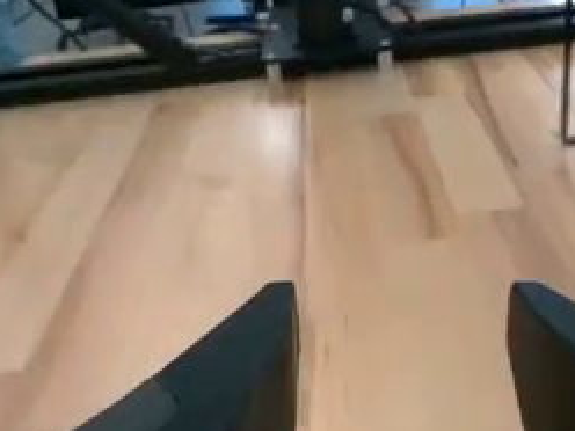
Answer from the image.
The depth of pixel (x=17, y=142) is 65.2 centimeters.
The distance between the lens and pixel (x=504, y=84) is 63.2 centimeters.
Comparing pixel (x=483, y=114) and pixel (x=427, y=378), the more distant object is pixel (x=483, y=114).
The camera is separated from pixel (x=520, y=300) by 10.2 centimeters.
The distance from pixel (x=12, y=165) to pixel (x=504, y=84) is 40.7 centimeters.
